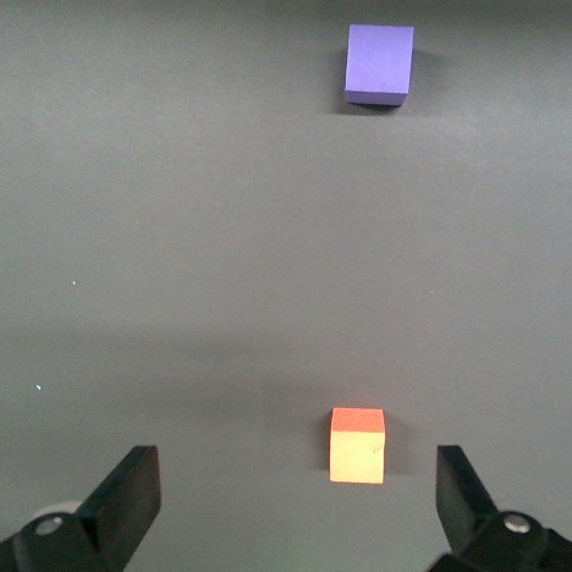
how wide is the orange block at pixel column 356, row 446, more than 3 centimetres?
Yes
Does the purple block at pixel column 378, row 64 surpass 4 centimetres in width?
Yes
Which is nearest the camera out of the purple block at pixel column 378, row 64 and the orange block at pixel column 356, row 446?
The purple block
